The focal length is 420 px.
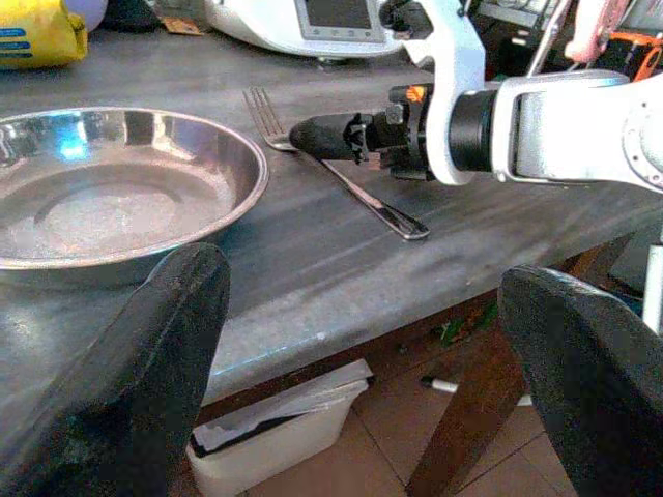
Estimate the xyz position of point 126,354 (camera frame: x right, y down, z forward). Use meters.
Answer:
(-0.030, 0.016, 0.060)

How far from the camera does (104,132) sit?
250 mm

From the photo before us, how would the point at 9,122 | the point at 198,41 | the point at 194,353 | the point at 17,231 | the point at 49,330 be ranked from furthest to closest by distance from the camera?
the point at 198,41, the point at 9,122, the point at 17,231, the point at 49,330, the point at 194,353

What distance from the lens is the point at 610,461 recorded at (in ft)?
0.21

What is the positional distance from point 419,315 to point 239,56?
0.45m

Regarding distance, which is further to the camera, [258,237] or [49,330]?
[258,237]

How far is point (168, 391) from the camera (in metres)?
0.07

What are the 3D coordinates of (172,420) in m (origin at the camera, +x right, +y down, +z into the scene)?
(-0.027, 0.029, 0.069)

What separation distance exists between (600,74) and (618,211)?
0.494ft

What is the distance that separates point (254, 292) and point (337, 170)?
0.14 metres

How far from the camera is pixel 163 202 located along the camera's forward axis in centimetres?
23.4

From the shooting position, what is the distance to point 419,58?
0.791 ft

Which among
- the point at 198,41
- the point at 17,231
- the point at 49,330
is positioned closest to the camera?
the point at 49,330

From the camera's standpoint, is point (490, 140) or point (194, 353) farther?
point (490, 140)

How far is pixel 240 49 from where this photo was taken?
1.808 ft

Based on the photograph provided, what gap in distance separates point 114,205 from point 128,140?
0.05m

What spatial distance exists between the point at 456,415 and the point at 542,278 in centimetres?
59.5

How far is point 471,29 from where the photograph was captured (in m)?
0.23

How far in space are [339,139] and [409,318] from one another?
0.418ft

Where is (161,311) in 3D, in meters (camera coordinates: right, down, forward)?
(-0.029, 0.011, 0.069)

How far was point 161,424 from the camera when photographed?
6.5cm

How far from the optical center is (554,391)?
3.11 inches
